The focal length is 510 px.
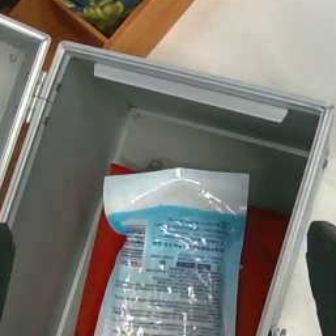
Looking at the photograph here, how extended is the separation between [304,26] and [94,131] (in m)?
0.172

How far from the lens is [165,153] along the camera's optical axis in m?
0.386

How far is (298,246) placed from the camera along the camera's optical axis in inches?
9.94

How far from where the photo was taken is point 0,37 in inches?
12.07

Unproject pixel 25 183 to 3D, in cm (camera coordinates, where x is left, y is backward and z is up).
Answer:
(8.2, -29.4, -0.9)

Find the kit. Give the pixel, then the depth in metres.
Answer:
(189, 100), 0.281 metres

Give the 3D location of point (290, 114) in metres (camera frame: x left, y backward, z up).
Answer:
(-0.065, -0.270, 0.028)

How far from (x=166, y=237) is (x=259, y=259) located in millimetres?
64

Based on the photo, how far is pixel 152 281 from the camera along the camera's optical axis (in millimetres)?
312

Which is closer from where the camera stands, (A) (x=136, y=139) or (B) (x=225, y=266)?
(B) (x=225, y=266)

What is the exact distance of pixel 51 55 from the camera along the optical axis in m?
0.418

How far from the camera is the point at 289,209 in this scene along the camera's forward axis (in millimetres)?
354

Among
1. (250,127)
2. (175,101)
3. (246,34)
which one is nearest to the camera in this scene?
(175,101)

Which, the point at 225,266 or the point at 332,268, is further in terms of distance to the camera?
the point at 225,266

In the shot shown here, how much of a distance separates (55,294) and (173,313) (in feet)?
0.331

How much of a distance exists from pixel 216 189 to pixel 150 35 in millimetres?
137

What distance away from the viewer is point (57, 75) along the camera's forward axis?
29.2 cm

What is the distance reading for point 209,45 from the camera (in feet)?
1.295
